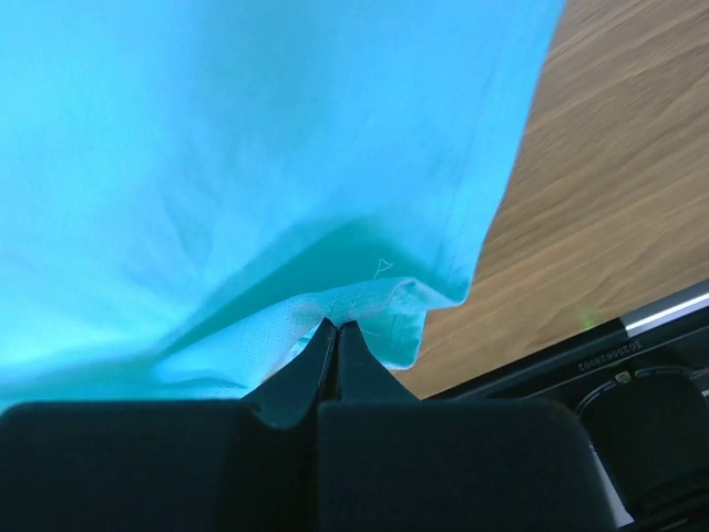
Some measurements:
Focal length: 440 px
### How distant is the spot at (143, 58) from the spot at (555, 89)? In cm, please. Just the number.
12.5

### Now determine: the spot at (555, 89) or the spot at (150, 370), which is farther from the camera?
spot at (150, 370)

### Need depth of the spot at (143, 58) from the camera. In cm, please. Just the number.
11.9

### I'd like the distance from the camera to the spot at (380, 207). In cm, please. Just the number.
15.7

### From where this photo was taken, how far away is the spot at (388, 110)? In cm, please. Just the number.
13.5

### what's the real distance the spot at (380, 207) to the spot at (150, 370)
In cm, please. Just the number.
13.5

